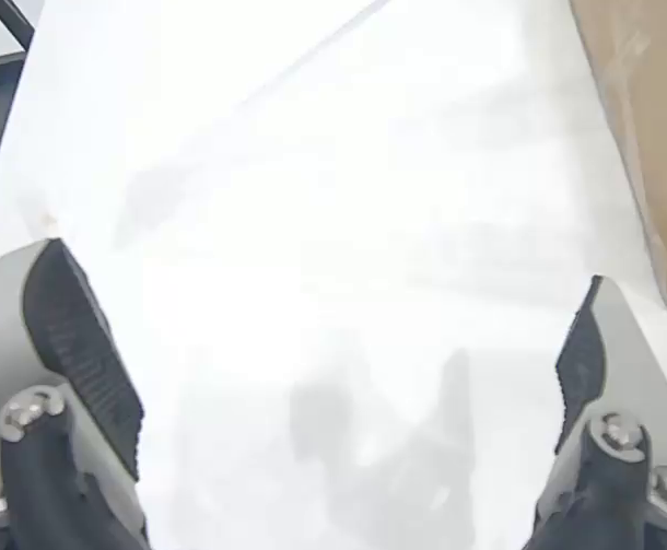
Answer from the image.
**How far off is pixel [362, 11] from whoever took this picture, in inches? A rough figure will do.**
I'd estimate 12 in.

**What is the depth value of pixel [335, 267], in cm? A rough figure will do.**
Around 25 cm.

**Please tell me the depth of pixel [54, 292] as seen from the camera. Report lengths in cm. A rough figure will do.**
Looks like 9 cm.

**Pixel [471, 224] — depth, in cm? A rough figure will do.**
Maybe 25 cm.

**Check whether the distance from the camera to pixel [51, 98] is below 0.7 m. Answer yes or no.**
yes

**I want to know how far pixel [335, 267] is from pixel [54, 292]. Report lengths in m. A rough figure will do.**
I get 0.17 m.

